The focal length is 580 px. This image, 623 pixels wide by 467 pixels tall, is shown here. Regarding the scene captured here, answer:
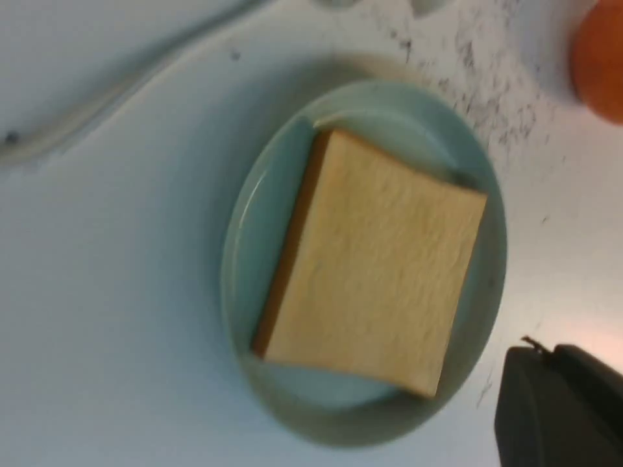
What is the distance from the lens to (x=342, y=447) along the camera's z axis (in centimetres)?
30.8

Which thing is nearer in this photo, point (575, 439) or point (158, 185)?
point (575, 439)

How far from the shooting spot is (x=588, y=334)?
473mm

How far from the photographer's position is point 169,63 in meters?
0.255

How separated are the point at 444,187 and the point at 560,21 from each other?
0.182 m

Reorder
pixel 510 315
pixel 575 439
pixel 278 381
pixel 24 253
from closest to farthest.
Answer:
pixel 575 439
pixel 24 253
pixel 278 381
pixel 510 315

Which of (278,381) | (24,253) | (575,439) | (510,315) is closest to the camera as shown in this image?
(575,439)

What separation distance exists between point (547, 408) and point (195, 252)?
0.652 feet

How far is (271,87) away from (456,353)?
191mm

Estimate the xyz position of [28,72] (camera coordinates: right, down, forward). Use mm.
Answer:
(-109, -62, 229)

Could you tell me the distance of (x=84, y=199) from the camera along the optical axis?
0.243 metres

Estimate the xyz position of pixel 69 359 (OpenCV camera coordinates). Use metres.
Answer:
(-0.101, 0.053, 0.246)

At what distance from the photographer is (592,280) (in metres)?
0.467

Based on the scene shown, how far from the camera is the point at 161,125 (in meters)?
0.255

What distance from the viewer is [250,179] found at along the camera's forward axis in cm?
28.1

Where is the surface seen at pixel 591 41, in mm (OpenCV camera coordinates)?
(176, -121, 370)

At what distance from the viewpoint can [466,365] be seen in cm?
35.4

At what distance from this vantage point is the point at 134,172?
251 millimetres

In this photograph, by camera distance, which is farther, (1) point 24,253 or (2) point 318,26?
(2) point 318,26

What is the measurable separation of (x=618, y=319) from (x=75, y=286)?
0.438 meters

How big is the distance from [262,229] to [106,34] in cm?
10.8

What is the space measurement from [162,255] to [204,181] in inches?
1.51

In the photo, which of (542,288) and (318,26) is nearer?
(318,26)
